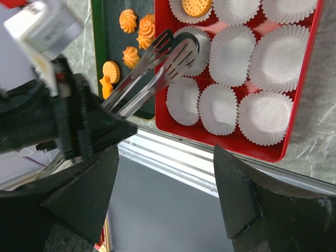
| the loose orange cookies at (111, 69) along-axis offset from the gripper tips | 29.6 centimeters |
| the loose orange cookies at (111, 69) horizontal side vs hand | left |
